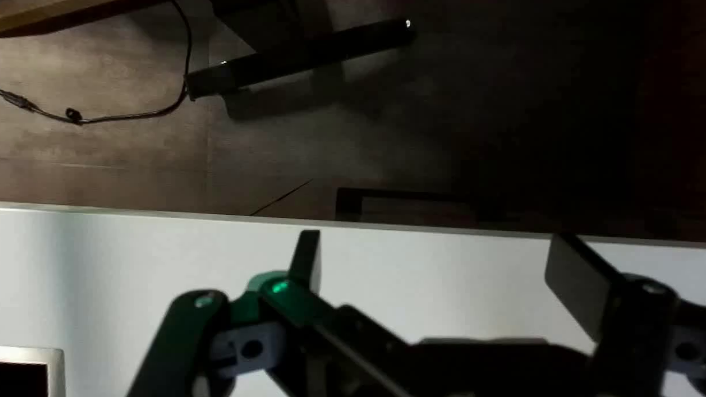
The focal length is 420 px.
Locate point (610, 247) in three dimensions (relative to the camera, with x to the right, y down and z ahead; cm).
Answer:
(26.6, 5.1, 43.6)

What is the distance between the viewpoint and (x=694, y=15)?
1164 millimetres

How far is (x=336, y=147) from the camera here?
1.35 metres

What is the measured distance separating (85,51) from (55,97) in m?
0.17

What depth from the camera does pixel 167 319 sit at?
10.0 centimetres

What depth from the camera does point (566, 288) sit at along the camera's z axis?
14.7 cm

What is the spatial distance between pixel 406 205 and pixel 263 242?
3.167ft

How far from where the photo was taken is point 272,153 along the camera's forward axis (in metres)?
1.35

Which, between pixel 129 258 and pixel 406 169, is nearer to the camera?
pixel 129 258

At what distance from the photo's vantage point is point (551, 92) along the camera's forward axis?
1.33m

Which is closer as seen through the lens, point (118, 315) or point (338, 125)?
point (118, 315)

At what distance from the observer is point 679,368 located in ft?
0.37

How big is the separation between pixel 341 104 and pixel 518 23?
1.962ft

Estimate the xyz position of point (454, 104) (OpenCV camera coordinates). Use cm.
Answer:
(31.9, -29.5, 133.1)

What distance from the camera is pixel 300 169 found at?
135.5 cm

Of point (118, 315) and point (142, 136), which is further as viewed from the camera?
point (142, 136)

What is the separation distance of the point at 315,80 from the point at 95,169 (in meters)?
0.76

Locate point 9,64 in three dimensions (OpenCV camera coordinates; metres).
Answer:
(-1.040, -0.408, 1.283)

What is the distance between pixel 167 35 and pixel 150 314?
1073mm

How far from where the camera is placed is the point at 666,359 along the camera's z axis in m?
0.08

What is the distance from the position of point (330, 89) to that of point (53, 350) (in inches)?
40.68
